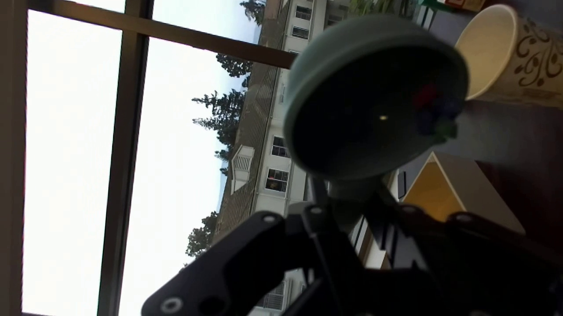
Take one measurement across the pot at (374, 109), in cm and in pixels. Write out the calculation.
Real size: about 5.8 cm
Edge pixels: (286, 91), (462, 106)
Size in the image = sqrt((462 - 286)^2 + (106 - 91)^2) = 177 px
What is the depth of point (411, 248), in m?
0.099
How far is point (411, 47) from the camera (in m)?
0.101
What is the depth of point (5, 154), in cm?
86.2
